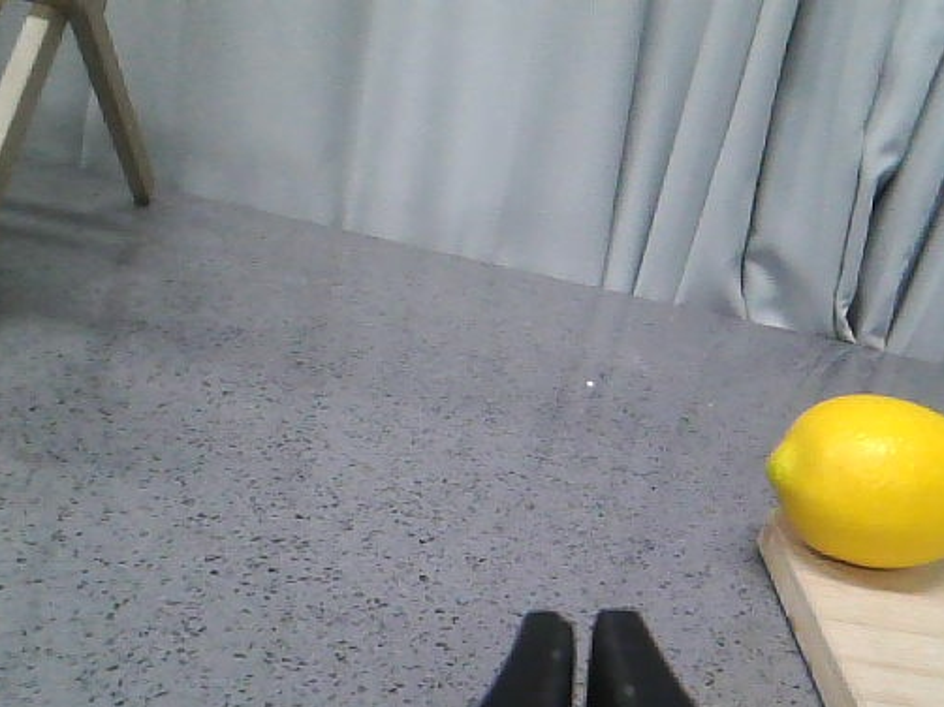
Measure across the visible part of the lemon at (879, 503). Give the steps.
True size ≈ 6.4 cm
Opposite edges: (879, 395), (879, 566)
Size in the image = 566 - 395 = 171 px
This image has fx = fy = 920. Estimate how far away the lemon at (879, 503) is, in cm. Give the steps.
Depth = focal length × true size / size in the image = 920 × 6.4 / 171 = 34.4 cm
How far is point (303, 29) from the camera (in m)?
0.626
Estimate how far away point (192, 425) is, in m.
0.377
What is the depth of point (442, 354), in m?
0.509
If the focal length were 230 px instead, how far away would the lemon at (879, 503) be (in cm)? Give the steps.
Depth = focal length × true size / size in the image = 230 × 6.4 / 171 = 8.6 cm
